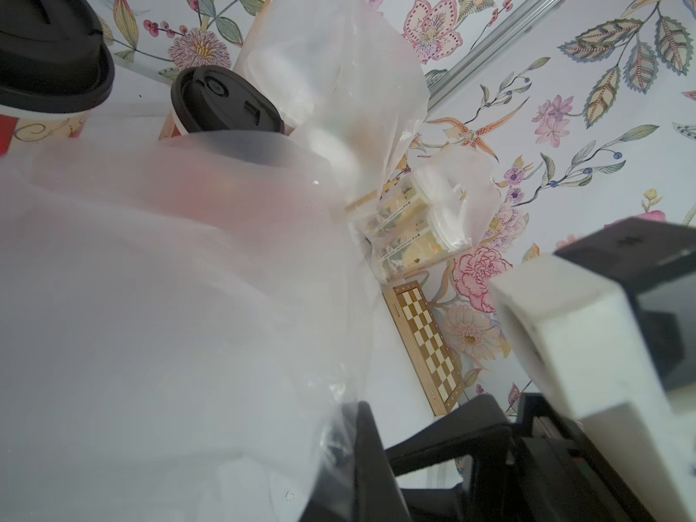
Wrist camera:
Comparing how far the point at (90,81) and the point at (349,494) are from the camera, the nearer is the point at (349,494).
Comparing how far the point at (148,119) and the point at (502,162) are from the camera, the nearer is the point at (148,119).
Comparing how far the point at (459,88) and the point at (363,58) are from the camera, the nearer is the point at (363,58).
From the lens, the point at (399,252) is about 23.0in away.
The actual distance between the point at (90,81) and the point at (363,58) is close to 8.8in.
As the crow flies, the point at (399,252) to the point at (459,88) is 16.7in.
